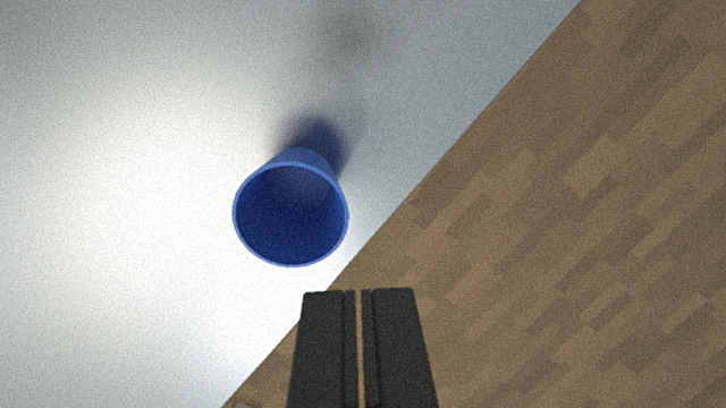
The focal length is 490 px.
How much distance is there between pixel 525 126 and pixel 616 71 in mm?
259

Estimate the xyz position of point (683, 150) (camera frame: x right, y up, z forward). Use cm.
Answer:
(88.2, 14.8, 135.8)

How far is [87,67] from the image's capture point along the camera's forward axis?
0.39 metres

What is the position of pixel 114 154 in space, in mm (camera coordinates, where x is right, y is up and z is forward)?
(-212, 42, 420)

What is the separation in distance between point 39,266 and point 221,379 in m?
0.21

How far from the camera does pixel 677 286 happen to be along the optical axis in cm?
152.8

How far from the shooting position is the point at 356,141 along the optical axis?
1.389 ft

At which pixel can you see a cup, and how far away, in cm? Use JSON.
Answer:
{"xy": [290, 210], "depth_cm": 43.9}

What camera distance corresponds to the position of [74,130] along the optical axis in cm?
41.1

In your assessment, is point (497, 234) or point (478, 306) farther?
point (478, 306)

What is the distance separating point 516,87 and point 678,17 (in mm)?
422

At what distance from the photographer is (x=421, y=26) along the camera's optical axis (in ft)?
1.28

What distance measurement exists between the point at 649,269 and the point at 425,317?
694mm

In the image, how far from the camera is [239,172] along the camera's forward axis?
0.43 metres

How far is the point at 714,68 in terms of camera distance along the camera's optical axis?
1275 mm

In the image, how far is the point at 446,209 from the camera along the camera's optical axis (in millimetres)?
1398

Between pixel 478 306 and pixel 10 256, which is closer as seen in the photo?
pixel 10 256
